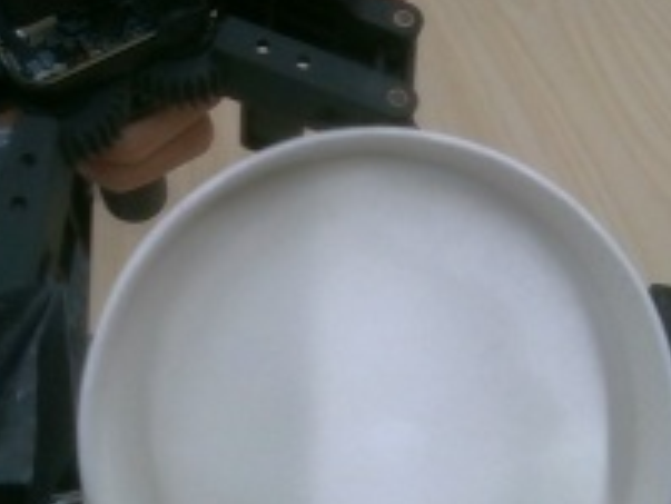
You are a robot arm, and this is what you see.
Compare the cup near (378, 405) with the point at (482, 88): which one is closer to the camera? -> the cup near (378, 405)
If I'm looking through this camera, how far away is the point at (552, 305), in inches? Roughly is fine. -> about 3 inches
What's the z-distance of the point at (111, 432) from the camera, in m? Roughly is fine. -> about 0.07 meters
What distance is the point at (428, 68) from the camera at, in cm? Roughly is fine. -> about 38 centimeters
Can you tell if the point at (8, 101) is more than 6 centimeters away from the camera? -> yes
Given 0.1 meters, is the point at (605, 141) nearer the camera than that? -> no
